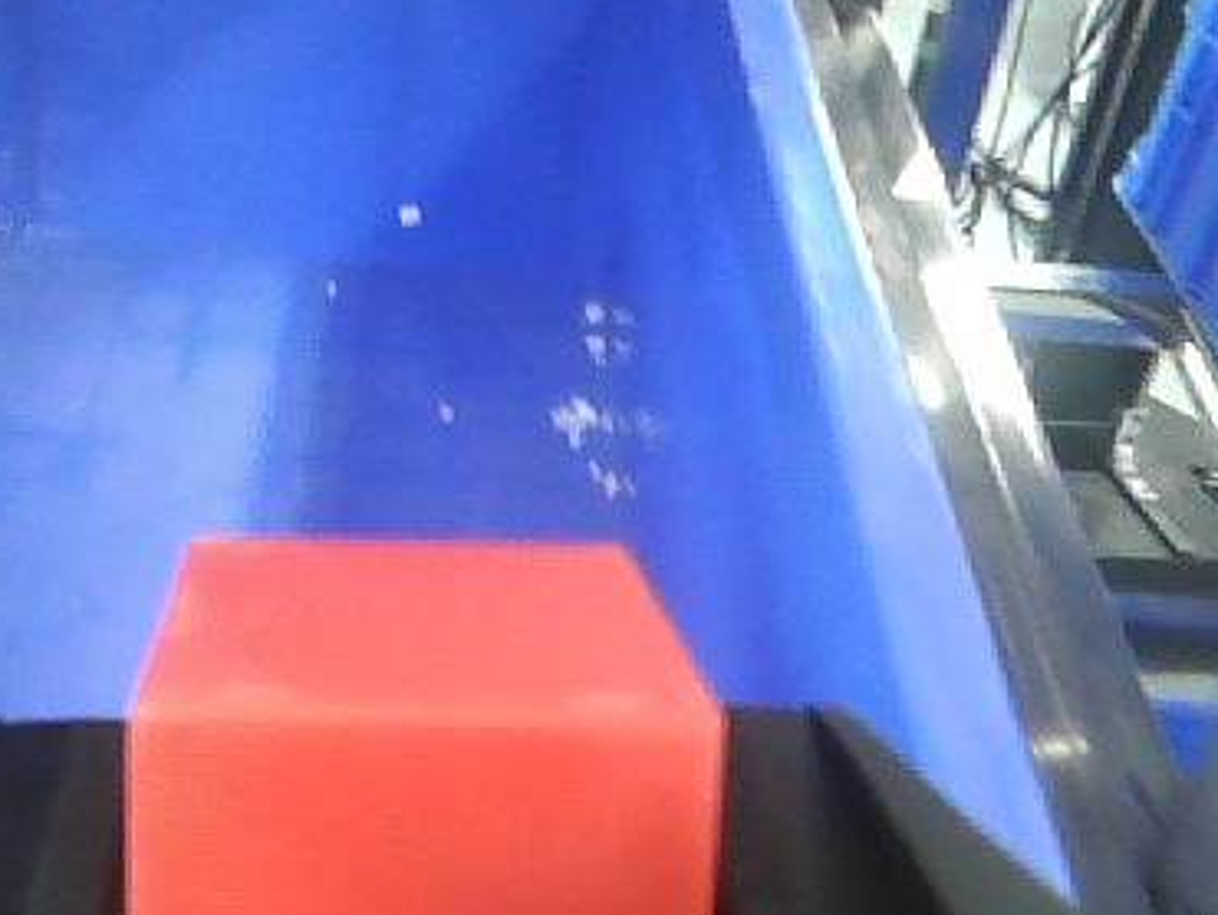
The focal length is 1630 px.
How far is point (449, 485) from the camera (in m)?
0.55
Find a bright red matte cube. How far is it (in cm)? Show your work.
Position in the image: (423, 863)
Edge pixels: (126, 883), (715, 883)
Apparent size = 715 - 126 = 589 px
True size: about 3.4 cm
Distance from the camera = focal length * true size / apparent size = 1630 * 3.4 / 589 = 9.4 cm
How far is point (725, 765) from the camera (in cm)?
10.7
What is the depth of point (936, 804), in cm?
9.6
